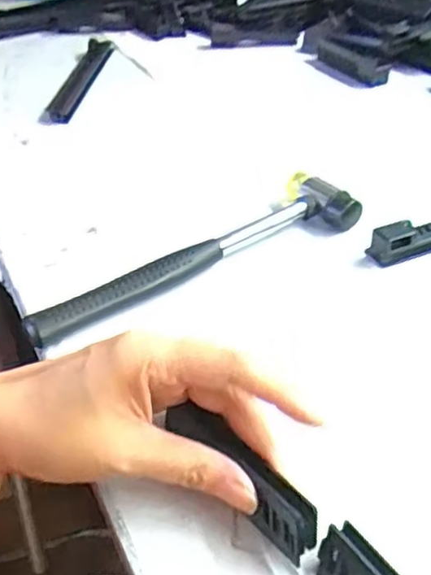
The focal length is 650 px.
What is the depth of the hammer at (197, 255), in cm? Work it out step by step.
Edges: (23, 322), (350, 193)
Real size across the view ~ 22.8 cm
Apparent size = sqrt((350 - 23)**2 + (322 - 193)**2) = 352 px
Distance = focal length * real size / apparent size = 650 * 22.8 / 352 = 42.1 cm
